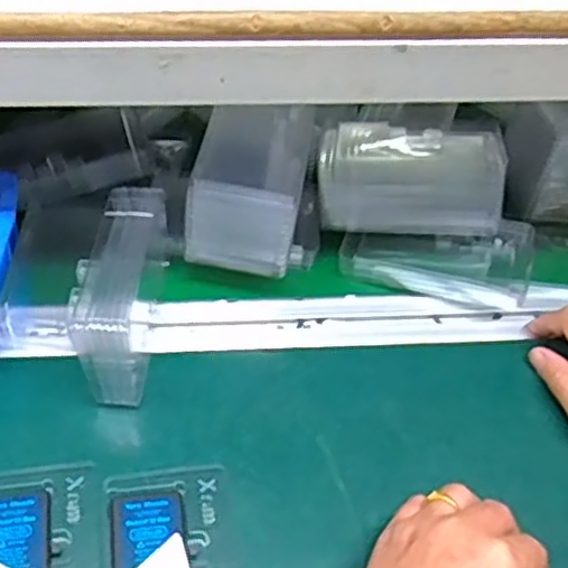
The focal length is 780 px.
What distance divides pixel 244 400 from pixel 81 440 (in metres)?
0.10

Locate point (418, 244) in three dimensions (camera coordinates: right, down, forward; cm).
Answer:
(9.8, -3.0, 58.5)

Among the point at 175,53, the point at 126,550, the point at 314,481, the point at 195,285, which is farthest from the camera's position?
the point at 195,285

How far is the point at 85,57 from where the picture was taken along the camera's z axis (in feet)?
1.27

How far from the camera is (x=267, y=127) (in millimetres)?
553

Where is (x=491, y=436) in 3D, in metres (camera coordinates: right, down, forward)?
(0.128, 0.094, 0.507)

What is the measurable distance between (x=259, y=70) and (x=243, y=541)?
25.7 cm

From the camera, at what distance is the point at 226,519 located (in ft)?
1.46

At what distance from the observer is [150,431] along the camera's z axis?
0.48 meters

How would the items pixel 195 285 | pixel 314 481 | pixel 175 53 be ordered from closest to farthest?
pixel 175 53
pixel 314 481
pixel 195 285

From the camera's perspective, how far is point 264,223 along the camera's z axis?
51.4cm

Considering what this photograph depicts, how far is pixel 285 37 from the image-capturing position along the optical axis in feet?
1.28

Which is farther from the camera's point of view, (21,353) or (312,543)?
(21,353)

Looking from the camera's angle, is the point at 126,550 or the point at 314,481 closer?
the point at 126,550

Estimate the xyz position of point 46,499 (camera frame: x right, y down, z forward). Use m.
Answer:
(-0.136, 0.121, 0.442)

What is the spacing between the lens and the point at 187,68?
1.300ft

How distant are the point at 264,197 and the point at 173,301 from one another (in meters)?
0.12

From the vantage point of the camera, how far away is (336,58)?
40.0 cm

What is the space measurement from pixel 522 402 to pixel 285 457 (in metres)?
0.16

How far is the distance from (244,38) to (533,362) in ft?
0.97

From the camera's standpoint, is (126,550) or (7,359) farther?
(7,359)

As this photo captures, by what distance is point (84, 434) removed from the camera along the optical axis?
1.568ft

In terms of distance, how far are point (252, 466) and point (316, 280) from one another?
0.16 meters
